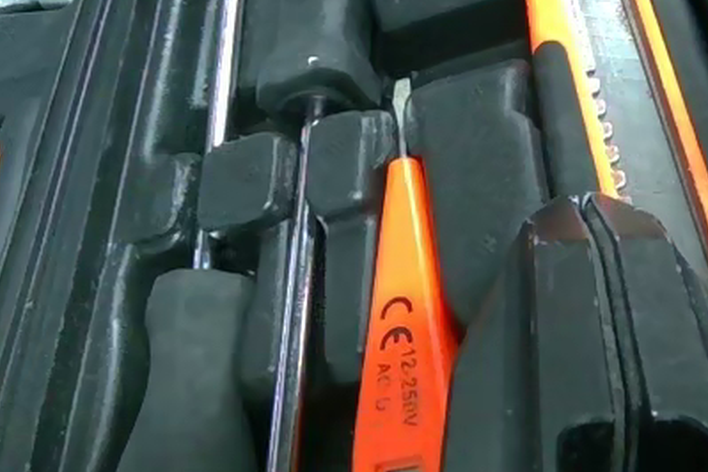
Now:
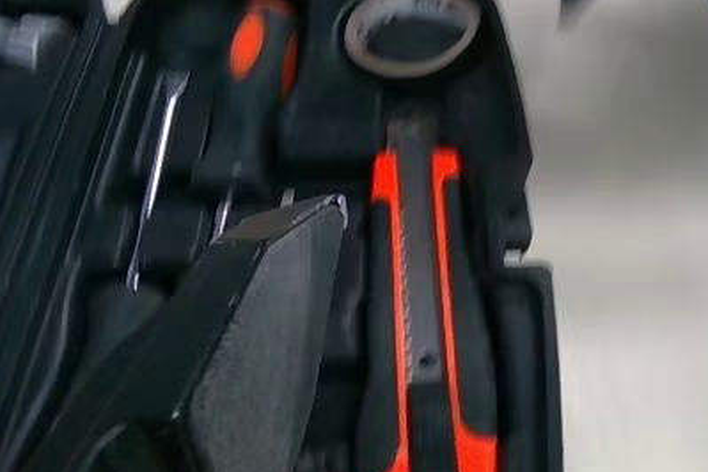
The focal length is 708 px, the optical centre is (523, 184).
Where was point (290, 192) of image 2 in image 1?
[404, 84]
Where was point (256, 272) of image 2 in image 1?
on the gripper
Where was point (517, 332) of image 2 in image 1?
out of view
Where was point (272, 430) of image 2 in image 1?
on the gripper
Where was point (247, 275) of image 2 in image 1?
on the gripper
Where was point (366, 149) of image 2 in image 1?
out of view
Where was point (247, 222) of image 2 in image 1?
on the gripper
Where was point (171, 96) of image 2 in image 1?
out of view
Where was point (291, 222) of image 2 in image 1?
on the gripper
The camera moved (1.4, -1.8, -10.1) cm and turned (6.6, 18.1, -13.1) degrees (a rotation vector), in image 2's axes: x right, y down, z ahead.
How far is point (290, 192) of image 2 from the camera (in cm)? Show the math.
Same point in image 1: (404, 84)
Lens distortion: small
With the camera's turn undone = (404, 84) rotated by (-6.6, -18.1, 13.1) degrees = (177, 106)
Parallax in x = 177 - 290 = -113 px
Pixels from centre = 177 - 523 = -346 px
Depth = (focal length * move right - pixels from centre * move ahead) / parallax = (708 * 1.4 - (-346) * (-10.1)) / (-113) = (991.2 - 3494.6) / (-113) = -2503.4 / (-113) = 22.2 cm
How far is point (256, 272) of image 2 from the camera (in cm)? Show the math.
Same point in image 1: it moves with the camera, so can't triangulate
Depth: about 7.2 cm
